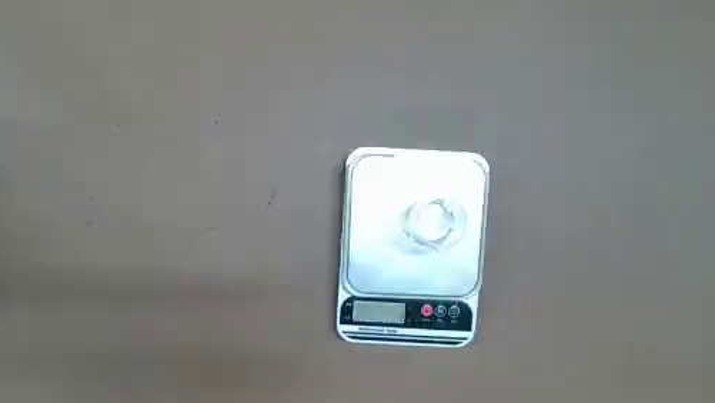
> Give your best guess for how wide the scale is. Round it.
Looks like 0.14 meters.
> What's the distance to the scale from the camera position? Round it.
Close to 0.56 meters.
